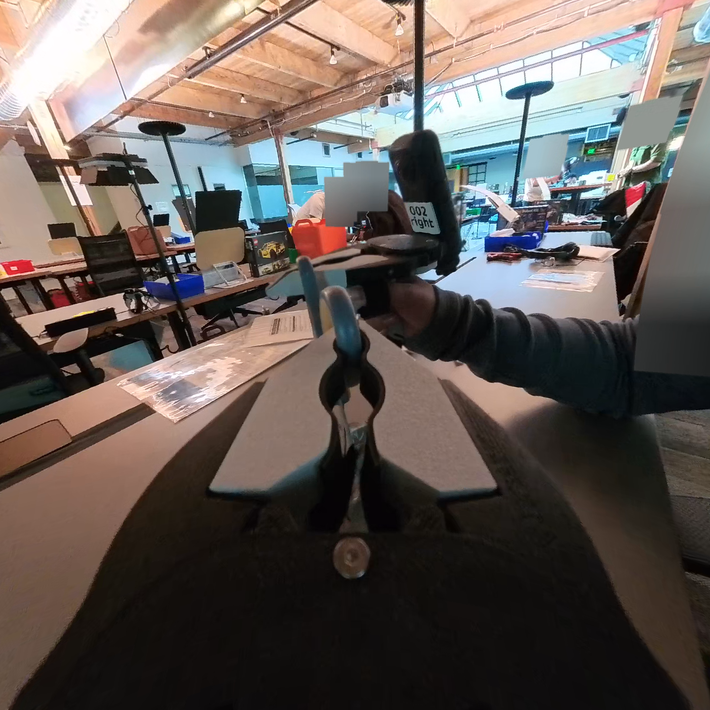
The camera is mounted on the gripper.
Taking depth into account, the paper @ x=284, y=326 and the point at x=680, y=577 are 0.68 metres apart.
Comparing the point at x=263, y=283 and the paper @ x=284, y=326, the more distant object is the point at x=263, y=283.
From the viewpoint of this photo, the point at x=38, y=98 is 4.36 metres away.
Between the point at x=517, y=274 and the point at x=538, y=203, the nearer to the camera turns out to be the point at x=517, y=274.
